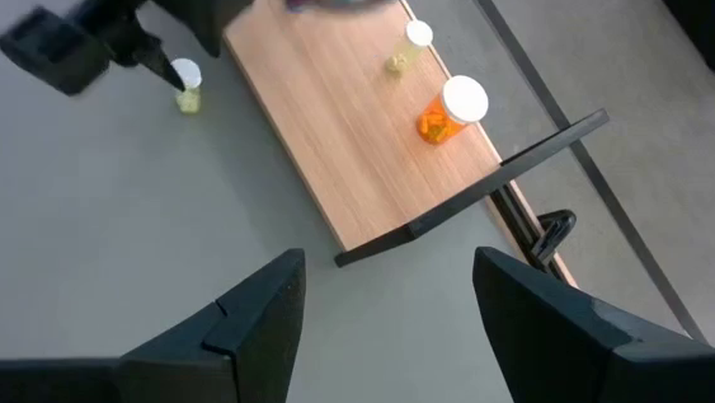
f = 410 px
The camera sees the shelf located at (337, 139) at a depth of 39.3 centimeters.
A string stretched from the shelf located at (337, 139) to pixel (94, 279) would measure 24.2 centimeters.
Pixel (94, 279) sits 34.5 centimeters from the camera.
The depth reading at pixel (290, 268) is 9.2 centimeters.
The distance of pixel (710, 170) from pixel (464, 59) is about 125.6 centimeters.
